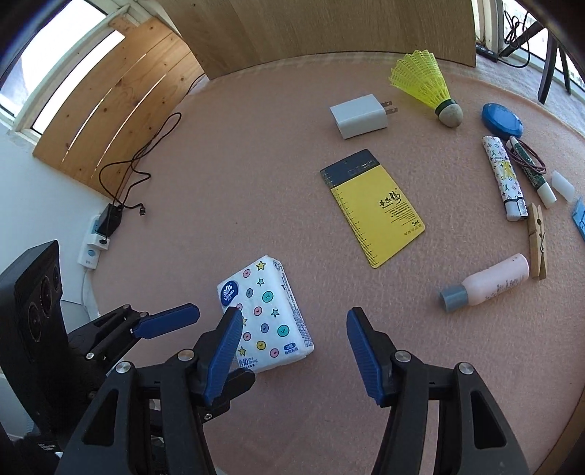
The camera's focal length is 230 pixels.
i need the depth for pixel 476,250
The depth is 0.123 m.
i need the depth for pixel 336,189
The depth is 0.181 m.
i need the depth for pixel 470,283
The depth is 0.108 m.
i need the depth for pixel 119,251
The depth is 0.328 m.
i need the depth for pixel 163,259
The depth is 0.253 m.
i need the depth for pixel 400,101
The depth is 0.182 m.
